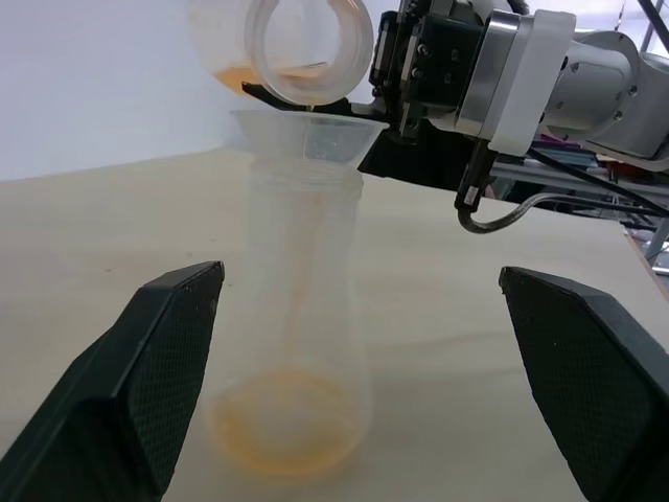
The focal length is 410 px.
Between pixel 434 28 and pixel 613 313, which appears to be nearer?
pixel 613 313

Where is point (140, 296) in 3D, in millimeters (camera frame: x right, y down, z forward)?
(-34, 8, 73)

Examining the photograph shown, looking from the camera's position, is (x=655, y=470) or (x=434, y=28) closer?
(x=655, y=470)

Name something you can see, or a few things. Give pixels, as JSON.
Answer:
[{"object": "funnel", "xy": [310, 138]}, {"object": "bottle", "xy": [297, 313]}]

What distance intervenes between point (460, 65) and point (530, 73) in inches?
1.13

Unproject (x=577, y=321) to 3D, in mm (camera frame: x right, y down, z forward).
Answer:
(43, 12, 72)

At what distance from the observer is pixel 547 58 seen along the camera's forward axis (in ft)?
0.54

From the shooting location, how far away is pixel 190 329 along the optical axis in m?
0.08

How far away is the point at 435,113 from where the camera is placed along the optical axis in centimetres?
19.0

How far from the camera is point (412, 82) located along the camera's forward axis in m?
0.18

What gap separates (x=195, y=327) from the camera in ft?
0.27

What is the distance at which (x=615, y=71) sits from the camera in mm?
195

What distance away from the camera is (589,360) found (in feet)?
0.22

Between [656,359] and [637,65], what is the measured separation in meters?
0.20

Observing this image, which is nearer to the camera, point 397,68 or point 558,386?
point 558,386

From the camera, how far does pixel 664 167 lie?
0.22m

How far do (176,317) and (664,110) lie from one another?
0.26 metres
